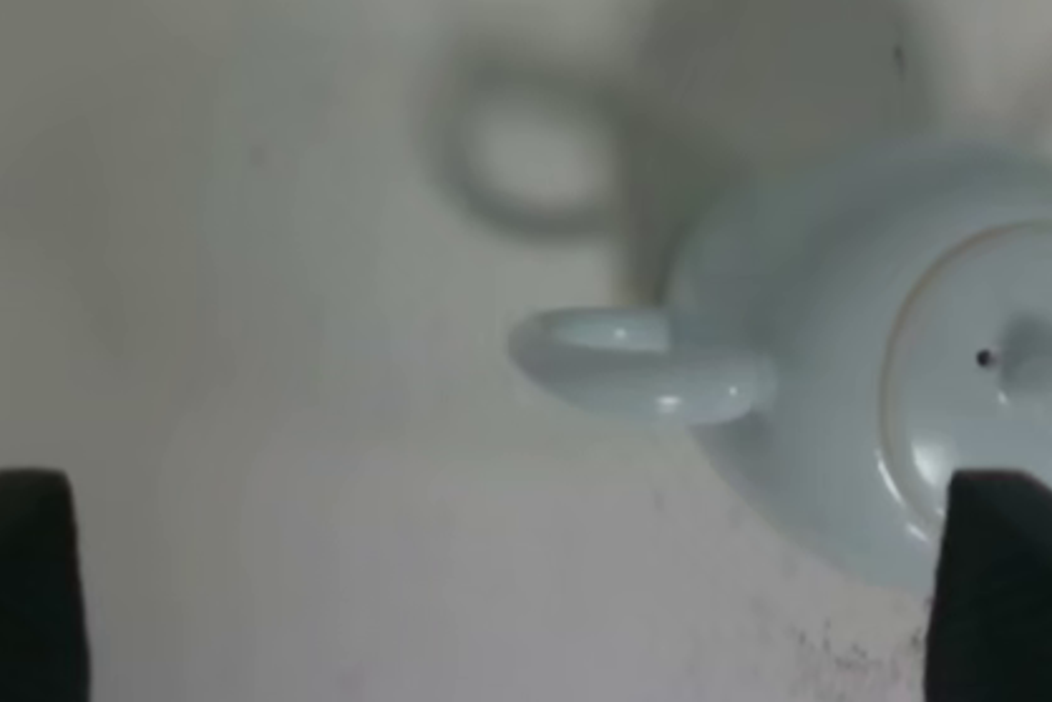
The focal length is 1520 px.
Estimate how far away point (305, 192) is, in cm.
25.8
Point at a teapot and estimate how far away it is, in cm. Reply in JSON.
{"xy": [897, 315], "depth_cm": 21.8}
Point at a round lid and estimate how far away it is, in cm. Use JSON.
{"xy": [1030, 353], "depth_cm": 21.7}
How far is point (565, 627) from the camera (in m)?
0.28
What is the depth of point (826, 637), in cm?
29.3
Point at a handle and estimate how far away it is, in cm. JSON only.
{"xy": [610, 363], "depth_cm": 26.6}
